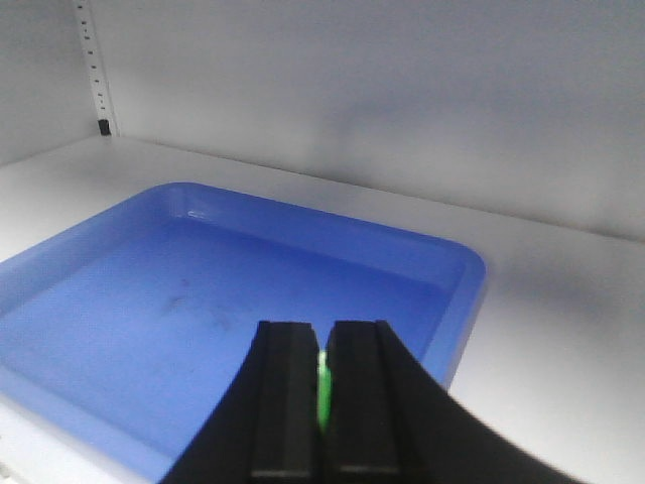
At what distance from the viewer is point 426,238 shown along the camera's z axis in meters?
0.397

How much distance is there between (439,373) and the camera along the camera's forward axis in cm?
27.1

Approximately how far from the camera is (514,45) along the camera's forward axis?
44.5cm

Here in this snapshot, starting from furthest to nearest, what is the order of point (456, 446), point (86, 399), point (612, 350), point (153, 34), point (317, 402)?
point (153, 34), point (612, 350), point (86, 399), point (317, 402), point (456, 446)

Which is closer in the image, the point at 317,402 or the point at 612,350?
the point at 317,402

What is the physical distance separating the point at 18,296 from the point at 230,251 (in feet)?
0.528

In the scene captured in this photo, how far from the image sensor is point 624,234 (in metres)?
0.464

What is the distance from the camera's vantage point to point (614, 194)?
17.89 inches

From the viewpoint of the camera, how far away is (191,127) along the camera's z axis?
0.673 metres

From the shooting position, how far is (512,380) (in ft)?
1.015

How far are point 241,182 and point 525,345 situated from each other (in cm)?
36.6

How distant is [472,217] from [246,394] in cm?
44.2

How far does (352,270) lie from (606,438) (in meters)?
0.203

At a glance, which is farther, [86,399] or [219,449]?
[86,399]

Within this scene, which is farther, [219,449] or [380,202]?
[380,202]

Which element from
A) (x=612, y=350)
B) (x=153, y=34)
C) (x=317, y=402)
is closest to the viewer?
(x=317, y=402)

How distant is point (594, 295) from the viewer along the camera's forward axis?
38.2 centimetres

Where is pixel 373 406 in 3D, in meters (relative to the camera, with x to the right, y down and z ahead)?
(0.010, 0.033, 0.092)

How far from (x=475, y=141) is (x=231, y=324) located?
301 millimetres

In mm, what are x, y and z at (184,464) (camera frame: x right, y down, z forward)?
(-19, 34, 71)

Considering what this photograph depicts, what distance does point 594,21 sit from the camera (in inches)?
16.13

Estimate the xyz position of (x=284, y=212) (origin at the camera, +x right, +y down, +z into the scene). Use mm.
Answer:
(-33, -12, 446)

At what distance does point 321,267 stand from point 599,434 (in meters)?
0.220
